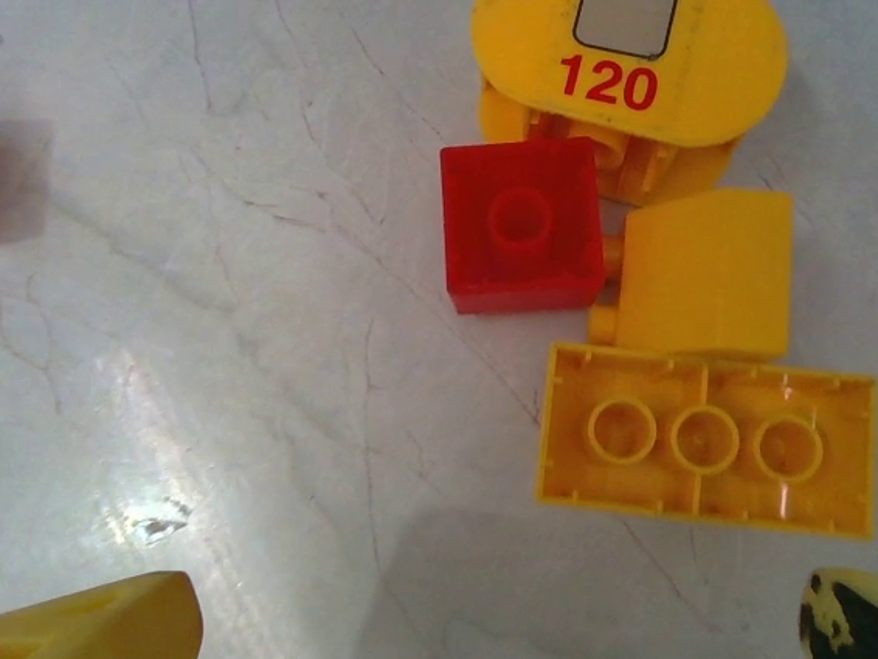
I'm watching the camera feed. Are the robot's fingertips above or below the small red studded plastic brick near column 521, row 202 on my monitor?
Below
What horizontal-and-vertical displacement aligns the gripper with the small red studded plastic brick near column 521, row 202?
5 millimeters right, 49 millimeters up
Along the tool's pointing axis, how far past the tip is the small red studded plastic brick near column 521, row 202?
Roughly 60 millimeters
